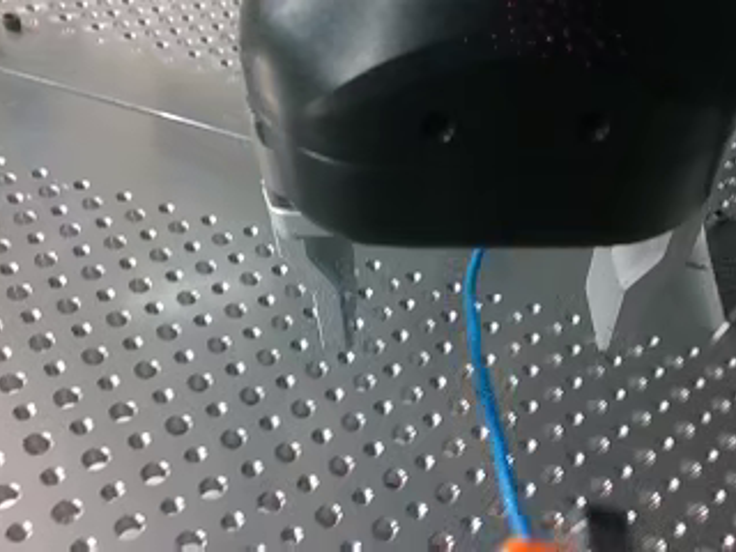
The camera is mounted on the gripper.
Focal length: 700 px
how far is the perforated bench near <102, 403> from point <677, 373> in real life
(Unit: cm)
Around 24.6 cm, point to point.
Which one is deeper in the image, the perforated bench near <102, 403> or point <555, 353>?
Point <555, 353> sits farther back.
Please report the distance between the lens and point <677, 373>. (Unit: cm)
Maybe 31.6 cm.
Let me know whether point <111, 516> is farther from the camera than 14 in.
No
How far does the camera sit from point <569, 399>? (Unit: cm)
I'd estimate 29.4 cm.
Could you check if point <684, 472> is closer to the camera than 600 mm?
Yes
